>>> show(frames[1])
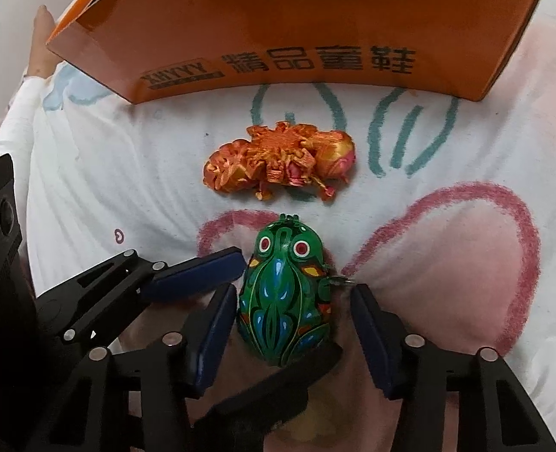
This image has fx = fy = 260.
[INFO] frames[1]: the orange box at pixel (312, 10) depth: 67 millimeters
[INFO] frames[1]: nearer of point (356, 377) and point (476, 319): point (476, 319)
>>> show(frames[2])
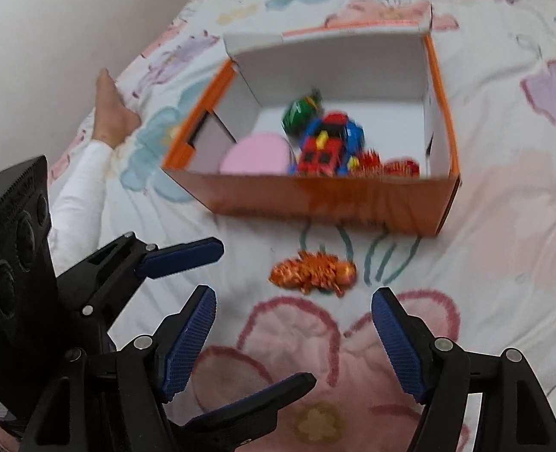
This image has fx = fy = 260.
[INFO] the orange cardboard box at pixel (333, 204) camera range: 179 millimeters
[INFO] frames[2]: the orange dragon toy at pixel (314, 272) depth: 200 millimeters
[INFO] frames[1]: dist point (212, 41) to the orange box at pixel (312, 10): 46 millimeters
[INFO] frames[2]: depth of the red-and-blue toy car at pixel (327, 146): 216 millimeters
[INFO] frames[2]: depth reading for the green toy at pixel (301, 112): 247 millimeters
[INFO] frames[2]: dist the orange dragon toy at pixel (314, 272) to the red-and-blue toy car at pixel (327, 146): 106 millimeters
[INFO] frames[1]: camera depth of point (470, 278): 84 millimeters
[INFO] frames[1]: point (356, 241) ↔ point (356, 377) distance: 63 millimeters
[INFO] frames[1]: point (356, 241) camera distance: 106 millimeters
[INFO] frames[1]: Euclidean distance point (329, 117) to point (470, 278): 93 millimeters
